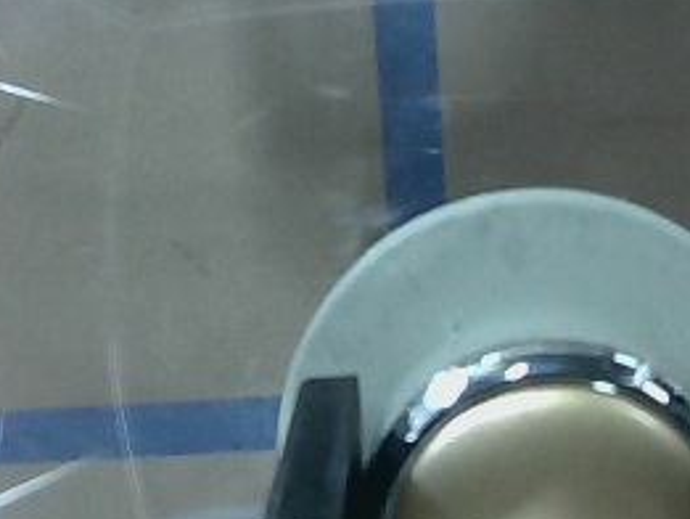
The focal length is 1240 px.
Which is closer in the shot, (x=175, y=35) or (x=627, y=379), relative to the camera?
(x=627, y=379)

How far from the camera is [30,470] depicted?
0.744 ft

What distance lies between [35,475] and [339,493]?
0.111 meters

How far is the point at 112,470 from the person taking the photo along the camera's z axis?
0.226 meters

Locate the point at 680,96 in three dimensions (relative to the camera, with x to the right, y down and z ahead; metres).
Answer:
(0.055, -0.027, 0.199)

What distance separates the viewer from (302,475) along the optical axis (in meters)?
0.132

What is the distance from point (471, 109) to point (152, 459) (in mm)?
84

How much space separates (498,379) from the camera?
0.141 m

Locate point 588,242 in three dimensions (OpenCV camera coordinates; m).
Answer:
(0.032, -0.002, 0.159)

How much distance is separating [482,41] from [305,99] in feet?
0.101

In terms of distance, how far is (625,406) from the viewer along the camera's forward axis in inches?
5.45

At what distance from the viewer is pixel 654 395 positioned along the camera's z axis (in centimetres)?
13.9

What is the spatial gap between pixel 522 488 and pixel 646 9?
0.297 feet

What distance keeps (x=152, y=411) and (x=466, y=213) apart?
8.3cm

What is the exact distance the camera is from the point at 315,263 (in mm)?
213

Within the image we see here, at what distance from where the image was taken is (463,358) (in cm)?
14.7

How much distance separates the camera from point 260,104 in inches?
8.10

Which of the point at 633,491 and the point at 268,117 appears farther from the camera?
the point at 268,117

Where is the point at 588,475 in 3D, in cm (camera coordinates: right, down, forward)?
(2.8, 2.4, 14.0)

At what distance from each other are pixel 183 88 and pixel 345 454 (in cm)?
8.7
